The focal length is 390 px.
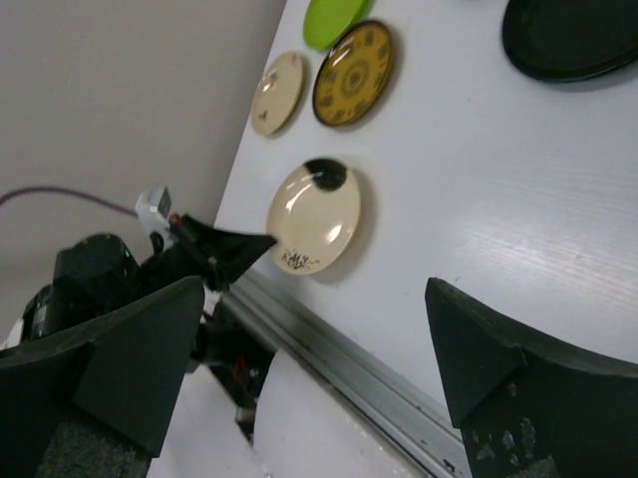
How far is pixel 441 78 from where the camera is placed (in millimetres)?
419

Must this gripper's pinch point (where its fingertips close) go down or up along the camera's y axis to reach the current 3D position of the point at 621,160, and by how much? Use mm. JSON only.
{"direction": "up", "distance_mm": 73}

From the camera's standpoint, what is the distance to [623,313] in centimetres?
25.7

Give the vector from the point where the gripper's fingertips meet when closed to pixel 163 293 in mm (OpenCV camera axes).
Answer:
(-45, -1, -29)

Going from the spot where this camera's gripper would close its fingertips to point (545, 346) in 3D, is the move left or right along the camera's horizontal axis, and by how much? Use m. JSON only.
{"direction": "right", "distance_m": 0.052}

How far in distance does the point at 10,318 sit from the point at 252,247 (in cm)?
50.7

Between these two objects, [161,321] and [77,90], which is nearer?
[161,321]

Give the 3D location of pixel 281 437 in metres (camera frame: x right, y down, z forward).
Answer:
(-0.058, 0.253, 0.487)

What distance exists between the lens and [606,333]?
262 mm

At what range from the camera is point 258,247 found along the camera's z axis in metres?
0.501

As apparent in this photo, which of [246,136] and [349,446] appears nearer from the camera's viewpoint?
[349,446]

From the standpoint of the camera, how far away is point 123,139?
70.7 cm

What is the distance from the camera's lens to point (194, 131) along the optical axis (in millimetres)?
775

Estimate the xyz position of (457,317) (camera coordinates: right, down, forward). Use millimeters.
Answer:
(37, 23, 113)

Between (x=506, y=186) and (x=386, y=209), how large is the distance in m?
0.137

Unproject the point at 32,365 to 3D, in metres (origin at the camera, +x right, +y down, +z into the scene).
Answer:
(-0.050, 0.022, 0.066)

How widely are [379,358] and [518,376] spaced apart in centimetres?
34.3

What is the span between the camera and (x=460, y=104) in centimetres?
39.3

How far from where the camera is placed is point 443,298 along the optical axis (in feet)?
0.417

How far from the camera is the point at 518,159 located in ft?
1.096

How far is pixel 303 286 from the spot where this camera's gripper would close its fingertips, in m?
0.381

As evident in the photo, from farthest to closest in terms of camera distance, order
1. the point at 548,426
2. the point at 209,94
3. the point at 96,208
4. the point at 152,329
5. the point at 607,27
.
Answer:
the point at 209,94 > the point at 96,208 > the point at 607,27 > the point at 152,329 > the point at 548,426

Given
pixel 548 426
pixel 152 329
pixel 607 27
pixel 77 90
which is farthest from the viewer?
pixel 77 90

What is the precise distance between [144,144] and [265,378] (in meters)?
0.491

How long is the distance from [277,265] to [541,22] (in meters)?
0.406

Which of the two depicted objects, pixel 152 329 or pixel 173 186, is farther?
pixel 173 186

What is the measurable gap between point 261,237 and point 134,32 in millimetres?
470
